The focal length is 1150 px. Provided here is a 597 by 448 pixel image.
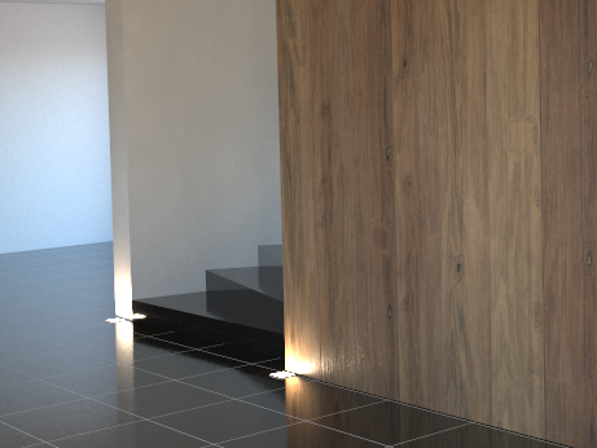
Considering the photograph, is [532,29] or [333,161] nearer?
[532,29]

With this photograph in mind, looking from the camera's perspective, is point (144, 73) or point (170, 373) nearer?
point (170, 373)

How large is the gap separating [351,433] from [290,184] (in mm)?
1615

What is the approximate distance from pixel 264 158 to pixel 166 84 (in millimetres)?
944

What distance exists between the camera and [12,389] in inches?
252

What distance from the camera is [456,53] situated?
218 inches

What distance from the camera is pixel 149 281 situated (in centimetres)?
837

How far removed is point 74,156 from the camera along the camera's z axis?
12.7m

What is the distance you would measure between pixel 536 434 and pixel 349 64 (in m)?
2.10

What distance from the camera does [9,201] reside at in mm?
12224

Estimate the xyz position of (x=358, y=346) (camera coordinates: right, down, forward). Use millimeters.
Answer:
(315, 652, 6239)

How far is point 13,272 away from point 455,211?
6.26 m

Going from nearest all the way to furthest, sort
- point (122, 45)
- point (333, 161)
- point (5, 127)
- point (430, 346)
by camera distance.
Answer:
point (430, 346) < point (333, 161) < point (122, 45) < point (5, 127)

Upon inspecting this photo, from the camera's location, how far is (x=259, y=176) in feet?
28.4

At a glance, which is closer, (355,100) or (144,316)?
(355,100)

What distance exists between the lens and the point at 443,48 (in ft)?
18.3

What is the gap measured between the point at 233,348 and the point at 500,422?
226cm

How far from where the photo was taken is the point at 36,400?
242 inches

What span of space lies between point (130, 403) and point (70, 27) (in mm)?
7377

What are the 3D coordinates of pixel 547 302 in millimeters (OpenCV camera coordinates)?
(1111, 347, 5271)

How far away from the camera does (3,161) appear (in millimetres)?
12137

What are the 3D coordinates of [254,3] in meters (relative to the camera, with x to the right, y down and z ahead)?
(-0.33, -1.65, 8.52)

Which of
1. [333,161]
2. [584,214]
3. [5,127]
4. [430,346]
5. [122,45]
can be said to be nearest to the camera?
[584,214]
